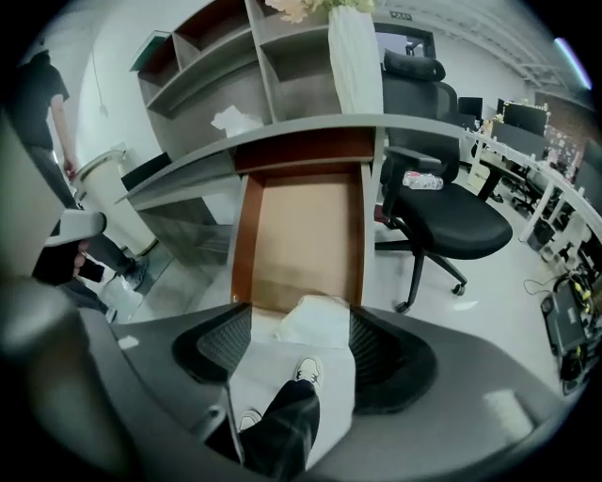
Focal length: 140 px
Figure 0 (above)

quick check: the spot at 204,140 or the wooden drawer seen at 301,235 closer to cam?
The wooden drawer seen at 301,235.
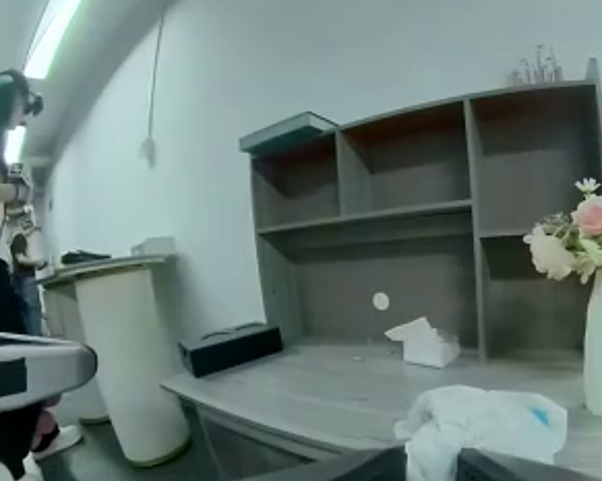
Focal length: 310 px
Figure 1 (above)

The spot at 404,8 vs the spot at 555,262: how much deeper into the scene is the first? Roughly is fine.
48 cm.
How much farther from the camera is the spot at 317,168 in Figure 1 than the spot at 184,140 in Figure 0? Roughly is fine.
41 cm.
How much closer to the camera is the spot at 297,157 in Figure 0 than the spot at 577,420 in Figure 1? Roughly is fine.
8 cm.
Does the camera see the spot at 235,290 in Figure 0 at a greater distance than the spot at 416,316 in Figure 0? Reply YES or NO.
NO.
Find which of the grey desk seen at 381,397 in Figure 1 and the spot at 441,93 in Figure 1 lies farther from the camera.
The spot at 441,93 in Figure 1.
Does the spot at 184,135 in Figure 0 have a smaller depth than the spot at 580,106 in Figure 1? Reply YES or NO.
NO.
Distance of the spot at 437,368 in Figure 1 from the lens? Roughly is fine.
55 cm.
